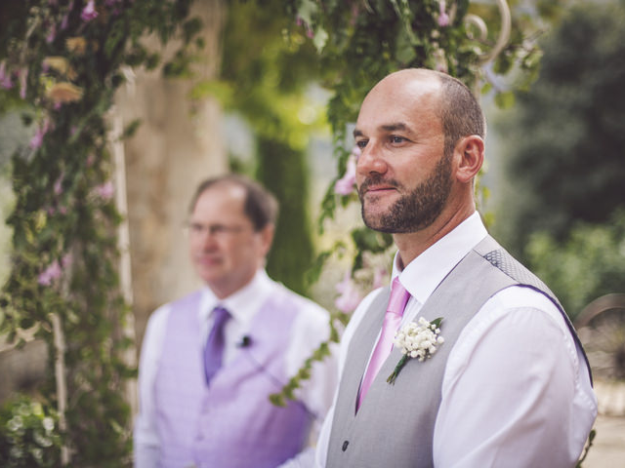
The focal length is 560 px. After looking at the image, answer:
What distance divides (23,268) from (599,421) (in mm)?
6376

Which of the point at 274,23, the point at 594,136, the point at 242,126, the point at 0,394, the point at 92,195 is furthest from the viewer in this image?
the point at 594,136

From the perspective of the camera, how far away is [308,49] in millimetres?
4981

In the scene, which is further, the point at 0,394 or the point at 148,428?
the point at 0,394

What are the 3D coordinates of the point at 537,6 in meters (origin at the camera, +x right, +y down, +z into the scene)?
(1.70, -1.72, 4.19)

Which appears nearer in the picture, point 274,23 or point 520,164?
point 274,23

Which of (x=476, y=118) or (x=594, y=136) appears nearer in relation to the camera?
(x=476, y=118)

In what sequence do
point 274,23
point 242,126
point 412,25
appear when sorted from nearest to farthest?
point 412,25 → point 274,23 → point 242,126

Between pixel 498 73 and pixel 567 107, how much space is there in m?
10.1

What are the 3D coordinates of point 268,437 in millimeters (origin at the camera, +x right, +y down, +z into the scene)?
(-186, 852, 2335)

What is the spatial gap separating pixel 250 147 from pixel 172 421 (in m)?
6.67

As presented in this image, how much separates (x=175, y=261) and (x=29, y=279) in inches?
71.5

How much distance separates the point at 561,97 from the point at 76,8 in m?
10.7

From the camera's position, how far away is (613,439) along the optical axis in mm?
5771

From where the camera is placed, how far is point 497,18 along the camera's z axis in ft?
9.00

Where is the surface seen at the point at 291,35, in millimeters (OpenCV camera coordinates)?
(-72, -680, 1907)

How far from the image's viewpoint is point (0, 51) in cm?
345

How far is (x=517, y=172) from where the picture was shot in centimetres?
1169

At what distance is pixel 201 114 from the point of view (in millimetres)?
4256

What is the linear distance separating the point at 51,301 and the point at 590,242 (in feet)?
30.4

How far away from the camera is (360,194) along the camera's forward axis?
1.42 meters

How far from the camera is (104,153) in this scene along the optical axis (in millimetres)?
2601

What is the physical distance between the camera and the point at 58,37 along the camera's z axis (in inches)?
82.9
